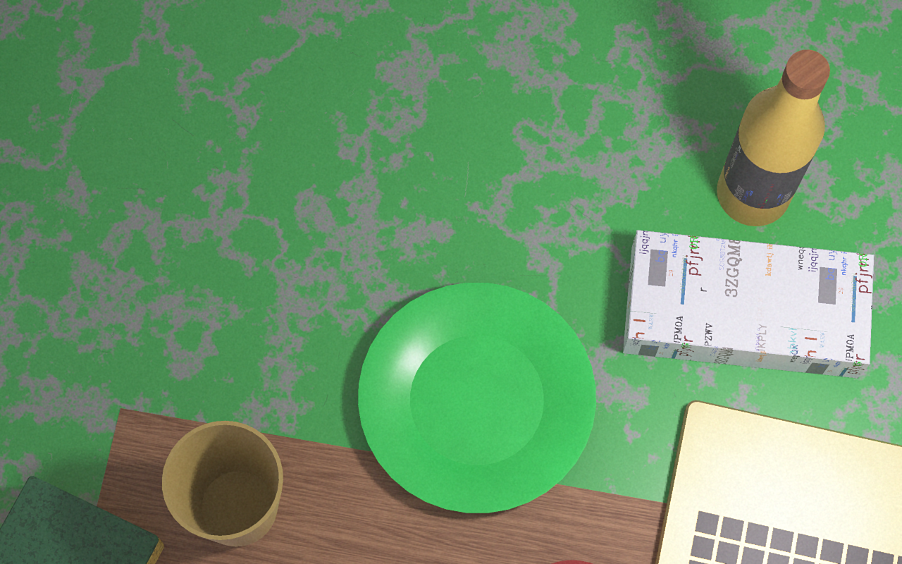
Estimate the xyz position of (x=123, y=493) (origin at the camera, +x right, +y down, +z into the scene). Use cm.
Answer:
(-25.0, 16.1, 138.1)

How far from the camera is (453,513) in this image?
4.515 feet

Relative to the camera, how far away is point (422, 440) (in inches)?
54.69

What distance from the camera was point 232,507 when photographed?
1373 millimetres

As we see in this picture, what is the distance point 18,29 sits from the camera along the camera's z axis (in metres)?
1.505

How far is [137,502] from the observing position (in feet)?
4.523

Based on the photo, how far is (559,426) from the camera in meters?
1.387

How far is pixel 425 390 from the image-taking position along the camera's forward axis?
1.403 metres

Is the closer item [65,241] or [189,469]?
[189,469]

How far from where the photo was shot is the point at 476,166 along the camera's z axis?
146.7cm

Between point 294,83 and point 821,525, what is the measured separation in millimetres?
551

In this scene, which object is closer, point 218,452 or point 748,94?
point 218,452

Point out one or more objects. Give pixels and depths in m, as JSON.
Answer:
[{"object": "box", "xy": [749, 304], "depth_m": 1.386}, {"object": "cup", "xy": [223, 483], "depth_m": 1.379}]

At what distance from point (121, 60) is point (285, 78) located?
137mm

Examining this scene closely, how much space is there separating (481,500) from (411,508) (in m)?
0.056

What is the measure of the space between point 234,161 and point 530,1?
0.283m

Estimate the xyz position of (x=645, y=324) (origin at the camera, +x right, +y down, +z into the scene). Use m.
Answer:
(0.148, 0.033, 1.380)
